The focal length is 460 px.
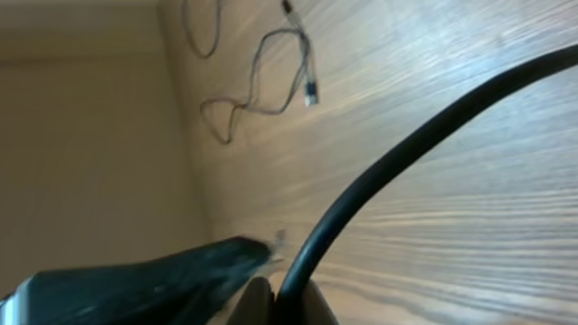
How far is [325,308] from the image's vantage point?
0.079 m

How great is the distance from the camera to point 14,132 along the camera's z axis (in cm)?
82.5

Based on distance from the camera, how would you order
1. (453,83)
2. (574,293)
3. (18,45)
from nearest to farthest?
(574,293)
(453,83)
(18,45)

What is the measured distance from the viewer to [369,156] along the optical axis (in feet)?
1.792

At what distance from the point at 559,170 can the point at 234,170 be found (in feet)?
1.856

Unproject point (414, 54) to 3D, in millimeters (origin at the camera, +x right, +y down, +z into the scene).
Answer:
(128, -111, 461)

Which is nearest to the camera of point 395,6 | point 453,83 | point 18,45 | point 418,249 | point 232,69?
point 453,83

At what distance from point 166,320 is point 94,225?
79.9 centimetres

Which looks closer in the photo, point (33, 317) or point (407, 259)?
point (33, 317)

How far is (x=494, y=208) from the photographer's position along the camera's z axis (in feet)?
1.400

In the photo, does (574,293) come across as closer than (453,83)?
Yes

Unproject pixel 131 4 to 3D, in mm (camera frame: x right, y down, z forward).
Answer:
(-339, -339, 954)

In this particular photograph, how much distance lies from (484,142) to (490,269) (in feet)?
0.405

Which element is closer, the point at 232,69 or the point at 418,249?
the point at 418,249

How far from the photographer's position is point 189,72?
91.8 cm

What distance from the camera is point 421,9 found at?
17.42 inches

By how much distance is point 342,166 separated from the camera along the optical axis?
1.932 feet

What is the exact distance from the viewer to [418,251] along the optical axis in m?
0.513

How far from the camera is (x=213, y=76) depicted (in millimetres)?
833

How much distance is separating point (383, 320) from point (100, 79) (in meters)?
0.698

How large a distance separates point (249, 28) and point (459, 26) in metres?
0.372

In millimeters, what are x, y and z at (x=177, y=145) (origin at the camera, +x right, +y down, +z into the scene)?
(-238, -37, 976)

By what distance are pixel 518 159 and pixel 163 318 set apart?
34.8 cm
